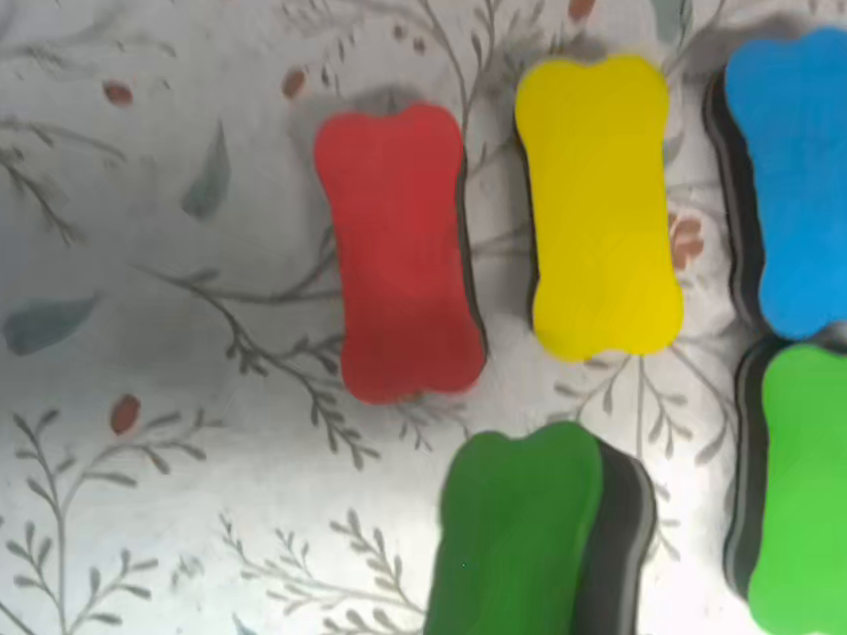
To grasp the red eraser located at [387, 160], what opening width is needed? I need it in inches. 1.2in
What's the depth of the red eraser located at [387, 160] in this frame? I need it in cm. 16.7cm
